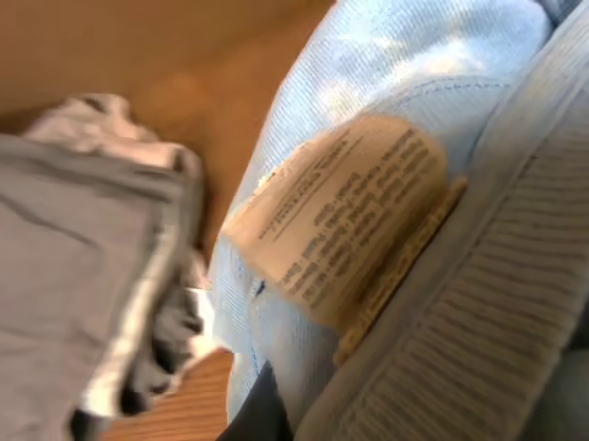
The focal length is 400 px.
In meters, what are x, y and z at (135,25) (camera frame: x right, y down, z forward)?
(-0.116, -0.144, 0.303)

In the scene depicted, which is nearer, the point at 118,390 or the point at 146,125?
the point at 118,390

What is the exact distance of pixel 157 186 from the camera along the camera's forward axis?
0.30 m

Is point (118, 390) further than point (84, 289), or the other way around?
point (84, 289)

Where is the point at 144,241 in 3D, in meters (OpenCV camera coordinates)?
(-0.105, 0.015, 0.291)

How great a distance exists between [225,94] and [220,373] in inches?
9.75

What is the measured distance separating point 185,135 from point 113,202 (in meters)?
0.11

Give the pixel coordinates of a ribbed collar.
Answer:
(514, 282)

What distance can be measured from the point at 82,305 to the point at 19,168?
0.11 metres

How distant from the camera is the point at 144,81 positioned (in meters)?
0.39

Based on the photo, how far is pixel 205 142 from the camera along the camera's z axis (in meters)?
0.37

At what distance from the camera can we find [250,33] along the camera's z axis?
13.79 inches

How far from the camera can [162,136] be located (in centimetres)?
39.0

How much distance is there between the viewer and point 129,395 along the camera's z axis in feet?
1.00

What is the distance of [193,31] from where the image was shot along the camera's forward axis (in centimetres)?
32.8

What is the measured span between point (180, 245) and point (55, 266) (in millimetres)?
99

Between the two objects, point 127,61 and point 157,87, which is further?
point 157,87

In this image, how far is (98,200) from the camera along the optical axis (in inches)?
11.64
